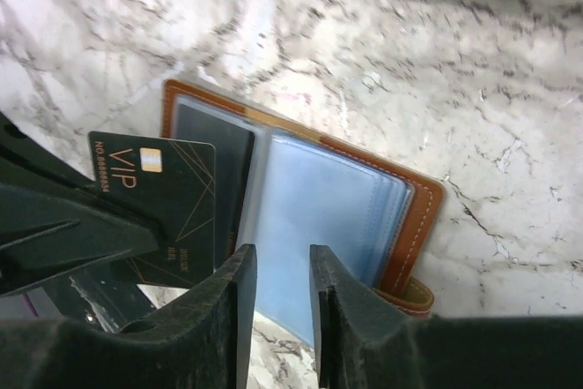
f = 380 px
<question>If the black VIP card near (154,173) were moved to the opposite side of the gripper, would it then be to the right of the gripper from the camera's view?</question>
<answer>yes</answer>
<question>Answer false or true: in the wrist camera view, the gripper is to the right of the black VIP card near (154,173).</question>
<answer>true</answer>
